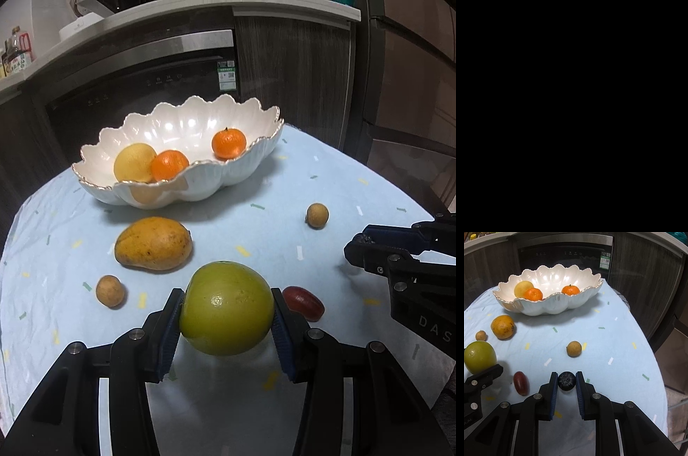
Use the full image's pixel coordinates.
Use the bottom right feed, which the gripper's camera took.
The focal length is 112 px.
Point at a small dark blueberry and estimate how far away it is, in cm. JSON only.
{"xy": [566, 380], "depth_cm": 11.4}
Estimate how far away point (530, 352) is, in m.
0.178
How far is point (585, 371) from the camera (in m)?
0.155
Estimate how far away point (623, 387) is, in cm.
13.5
